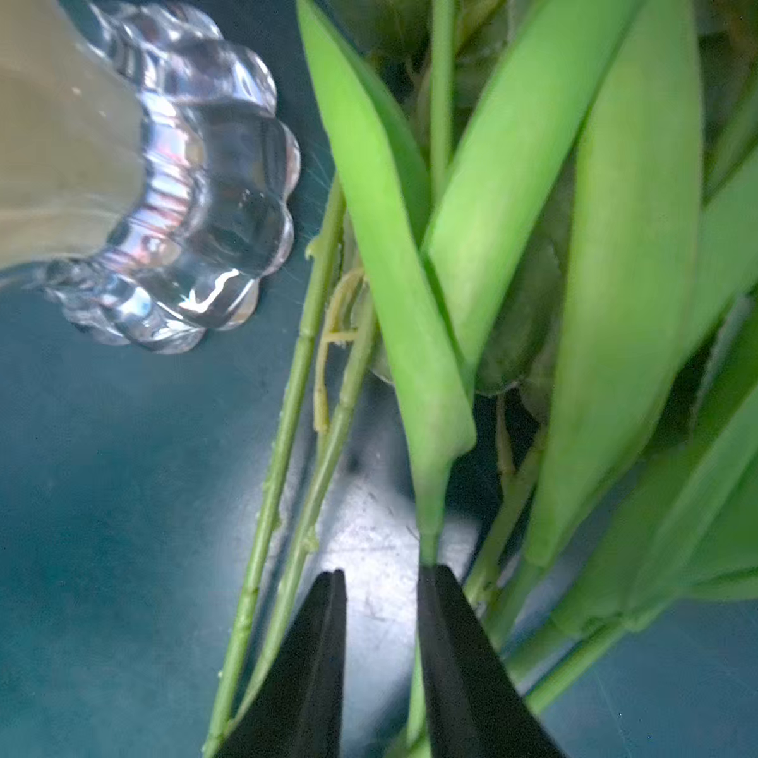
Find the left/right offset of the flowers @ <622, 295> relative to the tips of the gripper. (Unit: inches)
right: 1.5 in
